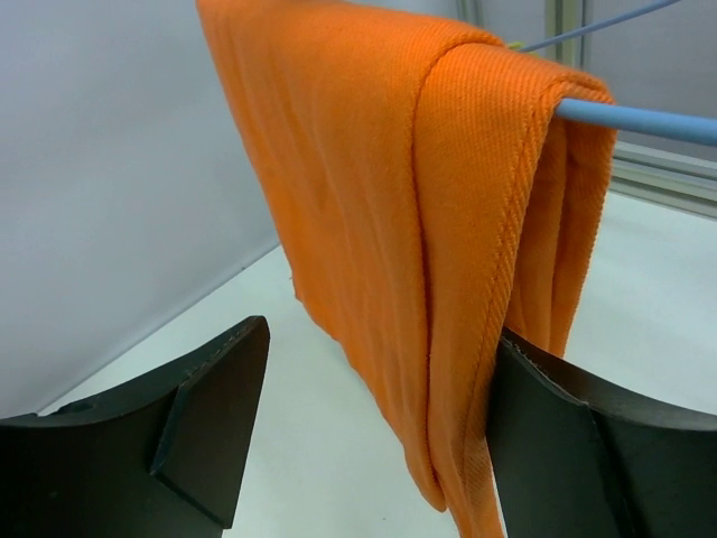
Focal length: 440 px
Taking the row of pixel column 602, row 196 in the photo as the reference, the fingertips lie below it.
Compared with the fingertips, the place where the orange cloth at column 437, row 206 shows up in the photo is higher.
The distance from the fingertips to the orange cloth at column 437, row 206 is 6 cm.
